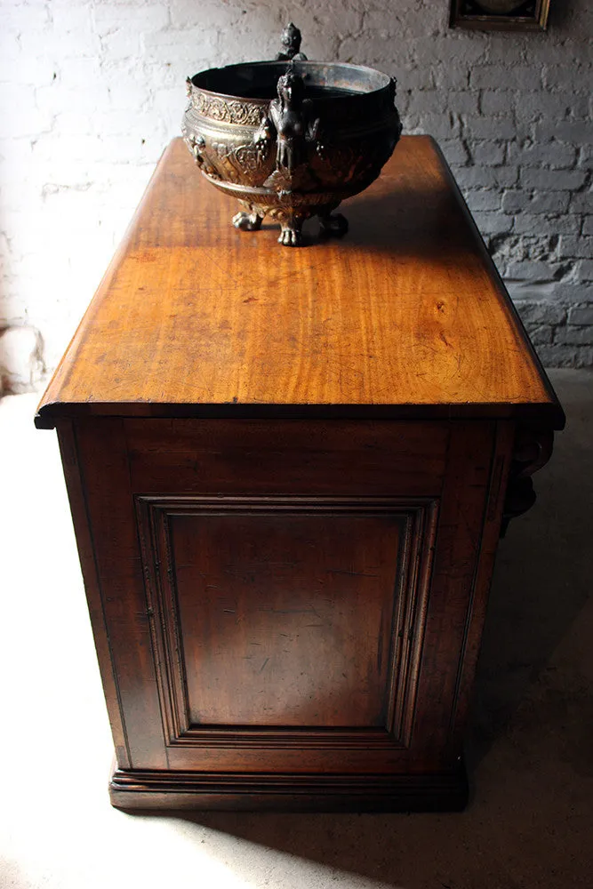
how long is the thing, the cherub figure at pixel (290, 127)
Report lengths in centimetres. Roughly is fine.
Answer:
18 centimeters or so.
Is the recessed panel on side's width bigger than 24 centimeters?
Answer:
Yes.
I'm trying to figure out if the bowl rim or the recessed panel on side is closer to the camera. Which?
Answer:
the recessed panel on side
